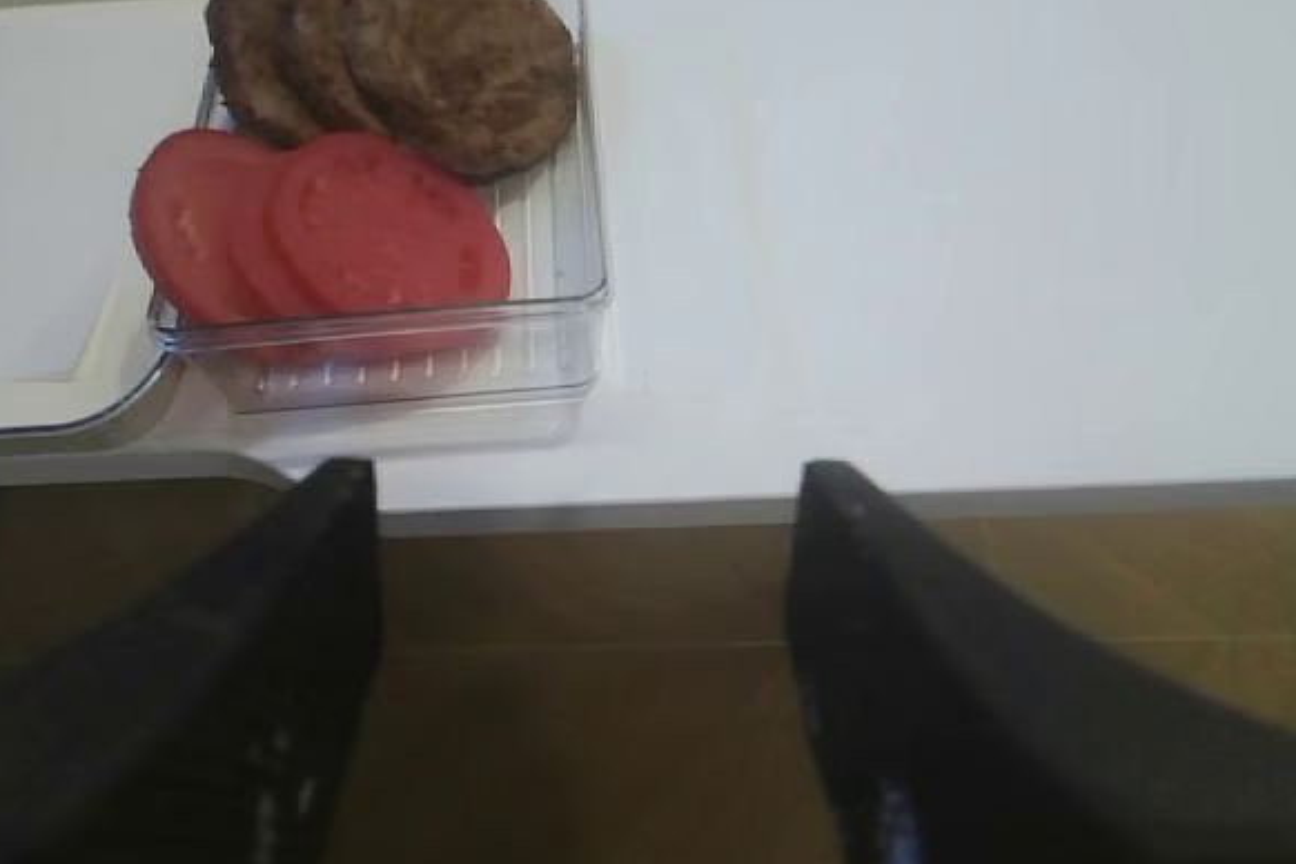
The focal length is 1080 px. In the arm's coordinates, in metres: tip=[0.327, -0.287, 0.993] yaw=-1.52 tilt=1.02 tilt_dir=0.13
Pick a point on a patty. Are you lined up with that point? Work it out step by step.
Patty: at (462, 59)
Going straight down, the gripper lands at: (667, 855)
Offset right in the picture ≈ -0.062 m
Offset up in the picture ≈ 0.253 m
Picture right, in the arm's axes = (cos(yaw), sin(yaw)) = (cos(-1.52), sin(-1.52)) = (0.051, -0.999)
Picture up, in the arm's axes = (-sin(yaw), cos(yaw)) = (0.999, 0.051)
Move = offset right × picture right + offset up × picture up = -0.062 × (0.051, -0.999) + 0.253 × (0.999, 0.051) = (0.250, 0.075) m
New position = tip + move = (0.327, -0.287) + (0.250, 0.075) = (0.577, -0.212) m
Length of the move = √(0.250² + 0.075²) = 0.261 m
Lined up (within 0.02 m)? 0.261 ≥ 0.02, so no
